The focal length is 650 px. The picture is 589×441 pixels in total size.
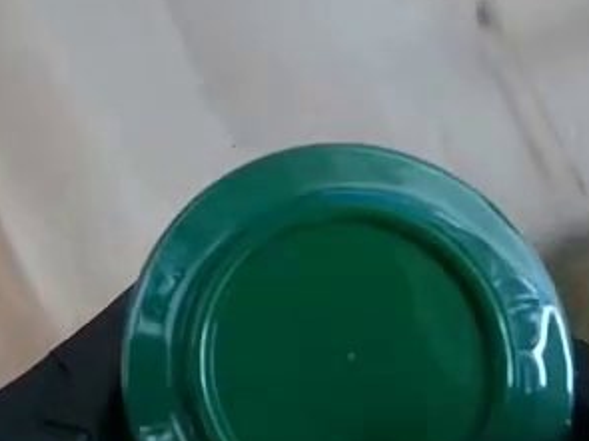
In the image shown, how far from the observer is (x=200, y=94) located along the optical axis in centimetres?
21.1

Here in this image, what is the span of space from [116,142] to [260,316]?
16.5 centimetres

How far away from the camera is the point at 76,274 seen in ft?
0.726

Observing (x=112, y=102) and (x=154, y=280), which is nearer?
(x=154, y=280)

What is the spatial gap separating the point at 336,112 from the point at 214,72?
42mm

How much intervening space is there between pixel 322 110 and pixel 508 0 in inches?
2.52

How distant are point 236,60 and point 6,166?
9.1cm

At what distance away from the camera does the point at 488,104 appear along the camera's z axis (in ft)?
0.652

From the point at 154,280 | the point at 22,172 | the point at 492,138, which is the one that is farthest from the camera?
the point at 22,172

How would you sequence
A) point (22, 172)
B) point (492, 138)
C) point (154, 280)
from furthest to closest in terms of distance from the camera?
1. point (22, 172)
2. point (492, 138)
3. point (154, 280)

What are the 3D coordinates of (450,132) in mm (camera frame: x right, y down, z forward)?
(47, -27, 201)

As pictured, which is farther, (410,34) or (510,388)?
(410,34)

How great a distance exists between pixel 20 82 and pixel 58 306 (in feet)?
0.263

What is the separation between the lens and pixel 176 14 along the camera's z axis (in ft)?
0.690

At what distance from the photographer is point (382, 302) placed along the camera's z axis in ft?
0.218

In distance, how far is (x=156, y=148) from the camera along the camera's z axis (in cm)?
21.4

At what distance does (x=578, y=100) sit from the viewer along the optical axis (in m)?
0.195

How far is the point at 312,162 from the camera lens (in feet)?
0.224

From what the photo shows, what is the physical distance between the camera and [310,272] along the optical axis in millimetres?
66

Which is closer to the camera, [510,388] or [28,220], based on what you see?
[510,388]

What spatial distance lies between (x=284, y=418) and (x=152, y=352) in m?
0.015

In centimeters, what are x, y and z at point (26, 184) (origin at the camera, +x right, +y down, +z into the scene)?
(-9.5, -1.3, 22.2)

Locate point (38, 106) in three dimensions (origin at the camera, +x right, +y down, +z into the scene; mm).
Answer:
(-90, -40, 219)
